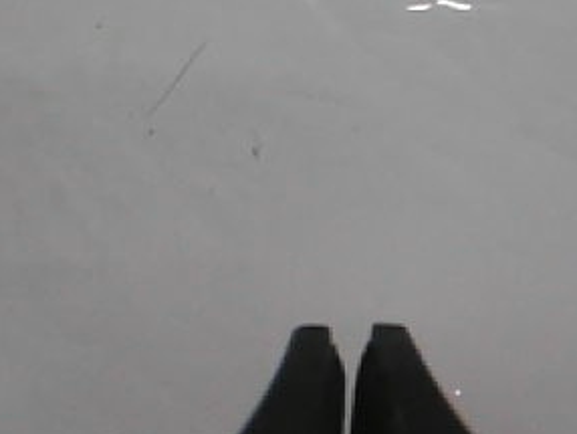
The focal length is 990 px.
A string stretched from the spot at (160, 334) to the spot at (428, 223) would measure 5.2 cm.
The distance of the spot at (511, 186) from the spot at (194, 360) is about 6.5 cm.
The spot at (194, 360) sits 18.2 cm from the camera.
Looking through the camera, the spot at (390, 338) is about 11.1 cm away.
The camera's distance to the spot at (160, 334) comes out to 18.3 cm.
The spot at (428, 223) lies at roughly 18.2 cm from the camera.
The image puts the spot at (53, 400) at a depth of 18.3 cm.
